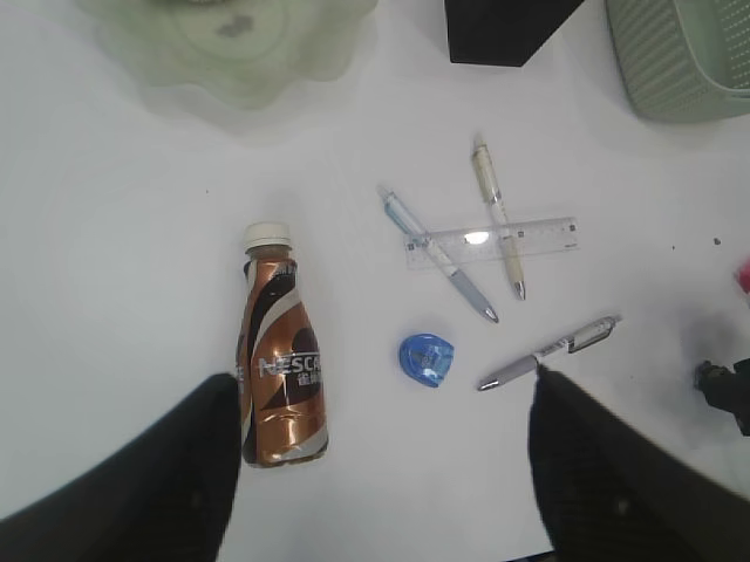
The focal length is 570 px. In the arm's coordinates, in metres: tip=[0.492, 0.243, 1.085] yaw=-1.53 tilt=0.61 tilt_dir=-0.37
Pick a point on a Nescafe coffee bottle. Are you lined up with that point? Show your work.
Nescafe coffee bottle: at (279, 381)
Where the gripper would land if lowered straight down: (271, 382)
Error right in the image ≈ 0.005 m
Error up in the image ≈ 0.001 m
Image right, in the arm's axes = (cos(yaw), sin(yaw)) = (cos(-1.53), sin(-1.53)) = (0.041, -0.999)
Image up, in the arm's axes = (-sin(yaw), cos(yaw)) = (0.999, 0.041)
Move = error right * image right + error up * image up = 0.005 * (0.041, -0.999) + 0.001 * (0.999, 0.041) = (0.001, -0.005) m
Target = tip + move = (0.492, 0.243) + (0.001, -0.005) = (0.493, 0.238) m
Length of the move = sqrt(0.001^2 + (-0.005)^2) = 0.005 m
Lined up (within 0.02 m)? 0.005 < 0.02, so yes
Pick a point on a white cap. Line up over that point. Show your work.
White cap: at (261, 233)
Where the gripper would land if lowered straight down: (271, 382)
Error right in the image ≈ -0.009 m
Error up in the image ≈ 0.101 m
Image right, in the arm's axes = (cos(yaw), sin(yaw)) = (cos(-1.53), sin(-1.53)) = (0.041, -0.999)
Image up, in the arm's axes = (-sin(yaw), cos(yaw)) = (0.999, 0.041)
Move = error right * image right + error up * image up = -0.009 * (0.041, -0.999) + 0.101 * (0.999, 0.041) = (0.101, 0.013) m
Target = tip + move = (0.492, 0.243) + (0.101, 0.013) = (0.593, 0.256) m
Length of the move = sqrt(0.101^2 + 0.013^2) = 0.102 m
Lined up before the move (within 0.02 m)? 0.102 >= 0.02, so no
